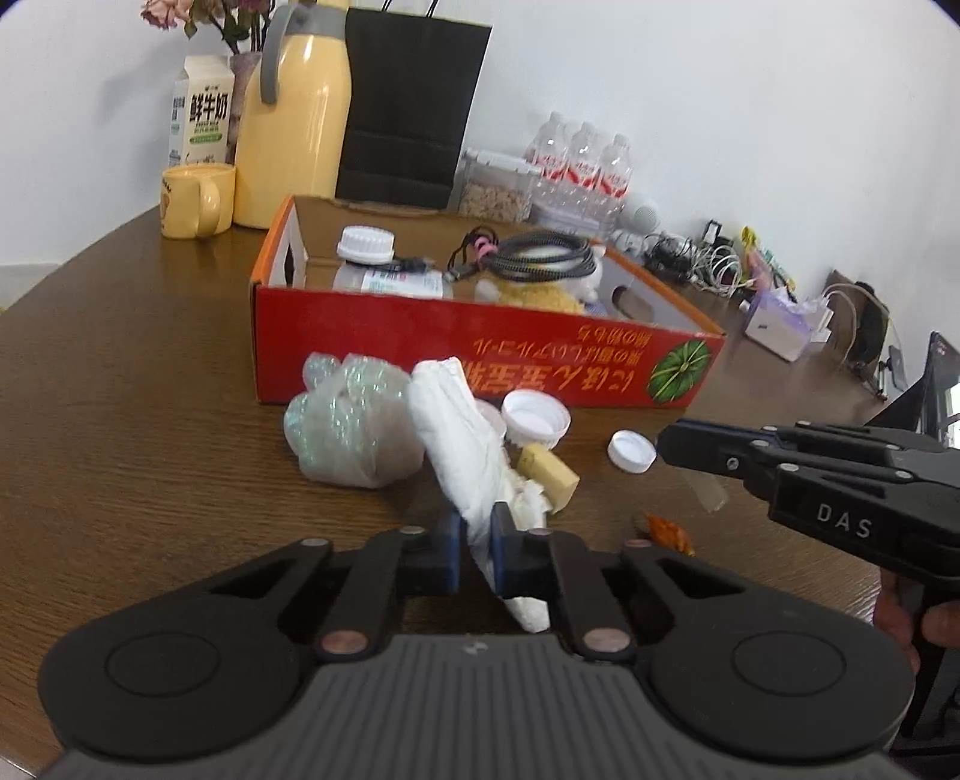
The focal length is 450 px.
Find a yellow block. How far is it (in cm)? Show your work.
Pixel: (550, 472)
Edges: (525, 446), (569, 500)
Apparent size = √((569 − 525)² + (500 − 446)²) = 70 px
Real size ≈ 3.5 cm
Depth = focal length × real size / apparent size = 450 × 3.5 / 70 = 22.5 cm
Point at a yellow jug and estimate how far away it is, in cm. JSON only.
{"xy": [295, 121], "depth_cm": 41.0}
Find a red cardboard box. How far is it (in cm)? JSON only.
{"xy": [481, 349], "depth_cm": 24.7}
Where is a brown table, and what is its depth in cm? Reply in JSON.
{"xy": [151, 361], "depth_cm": 23.5}
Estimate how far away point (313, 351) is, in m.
0.217
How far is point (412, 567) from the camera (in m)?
0.093
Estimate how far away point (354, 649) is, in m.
0.057
